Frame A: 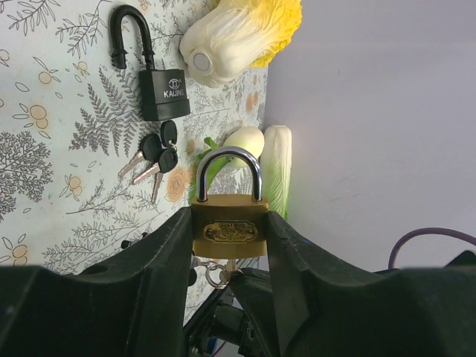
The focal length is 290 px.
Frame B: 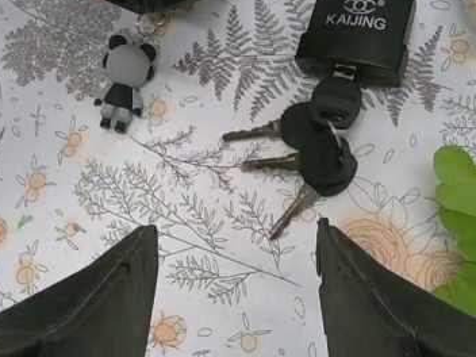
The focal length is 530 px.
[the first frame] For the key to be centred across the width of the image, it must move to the right.
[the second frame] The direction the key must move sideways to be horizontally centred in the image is left.
